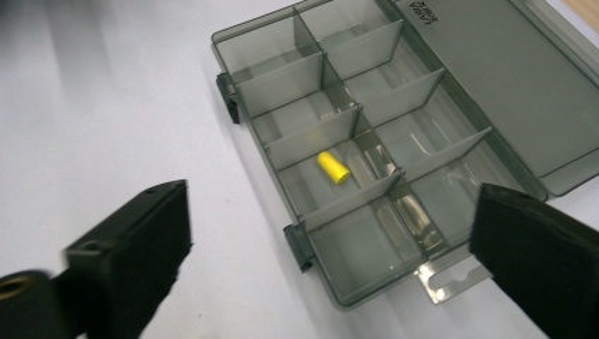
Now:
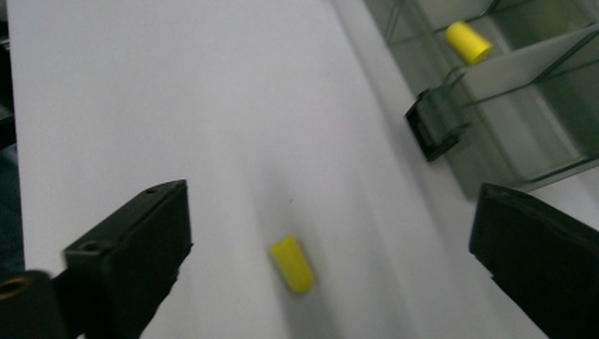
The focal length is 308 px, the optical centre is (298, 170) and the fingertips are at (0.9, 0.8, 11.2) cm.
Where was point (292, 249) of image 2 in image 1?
out of view
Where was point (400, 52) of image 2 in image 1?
[279, 183]
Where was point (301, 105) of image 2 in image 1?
[207, 230]
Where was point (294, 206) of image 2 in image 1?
[203, 320]
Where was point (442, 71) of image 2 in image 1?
[295, 212]
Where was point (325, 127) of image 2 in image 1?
[226, 248]
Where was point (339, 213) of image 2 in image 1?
[238, 322]
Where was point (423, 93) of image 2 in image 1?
[287, 227]
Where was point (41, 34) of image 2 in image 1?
out of view
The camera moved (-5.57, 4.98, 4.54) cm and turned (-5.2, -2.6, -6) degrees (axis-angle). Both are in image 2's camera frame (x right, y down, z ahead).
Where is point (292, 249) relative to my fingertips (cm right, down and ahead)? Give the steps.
Same point in image 1: out of view, so can't triangulate
Depth by eye ~ 13.4 cm
Right of the camera = (x - centre x) * depth / focal length = (292 - 298) * 13.4 / 308 = -0.3 cm
Down from the camera = (y - centre y) * depth / focal length = (249 - 170) * 13.4 / 308 = 3.4 cm
Offset = (right, down, depth) - fingertips = (-0.3, 3.4, 13.4) - (0.9, 0.8, 11.2) = (-1.2, 2.6, 2.2) cm
Would closing now pinch that exact spot? no
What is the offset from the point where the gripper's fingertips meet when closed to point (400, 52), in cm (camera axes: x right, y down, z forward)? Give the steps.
Same point in image 1: (279, 183)
Lens distortion: small
Without the rotation = (279, 183) rotated by (5.2, 2.6, 6) degrees = (293, 154)
Disparity in x = 293 - 400 = -107 px
Pixels from centre = 293 - 298 = -5 px
Depth = (focal length * move right - pixels from centre * move ahead) / disparity = (308 * (-5.57) - (-5) * 4.54) / (-107) = (-1715.56 - (-22.7)) / (-107) = -1692.86 / (-107) = 15.8 cm
Right of the camera = (x - centre x) * depth / focal length = (400 - 298) * 15.8 / 308 = 5.2 cm
Down from the camera = (y - centre y) * depth / focal length = (52 - 170) * 15.8 / 308 = -6.1 cm
Offset = (right, down, depth) - fingertips = (5.2, -6.1, 15.8) - (0.9, 0.8, 11.2) = (4.3, -6.9, 4.6) cm
Would closing now pinch that exact spot? no
